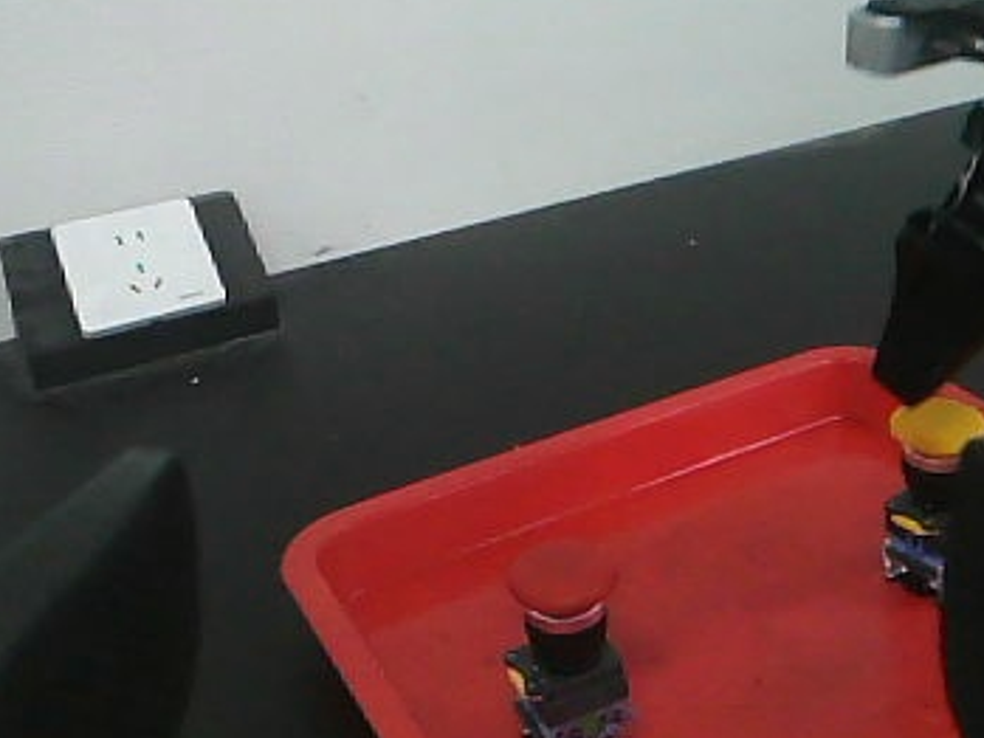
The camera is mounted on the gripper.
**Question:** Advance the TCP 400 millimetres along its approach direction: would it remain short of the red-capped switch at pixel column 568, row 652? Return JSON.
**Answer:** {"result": false}

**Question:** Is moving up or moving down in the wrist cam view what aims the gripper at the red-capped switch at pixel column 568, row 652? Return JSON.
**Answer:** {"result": "down"}

